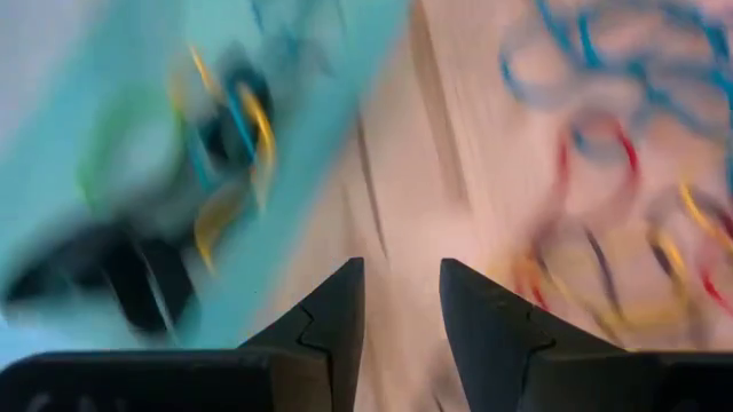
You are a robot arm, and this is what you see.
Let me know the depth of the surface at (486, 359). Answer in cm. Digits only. 7
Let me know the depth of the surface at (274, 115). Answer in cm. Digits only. 19
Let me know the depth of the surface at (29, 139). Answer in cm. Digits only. 19
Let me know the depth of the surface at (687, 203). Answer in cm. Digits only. 16
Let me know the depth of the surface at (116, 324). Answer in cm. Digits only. 17
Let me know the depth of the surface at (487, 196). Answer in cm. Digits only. 17
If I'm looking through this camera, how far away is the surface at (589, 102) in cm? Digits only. 18
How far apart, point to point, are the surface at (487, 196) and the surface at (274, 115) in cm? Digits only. 11
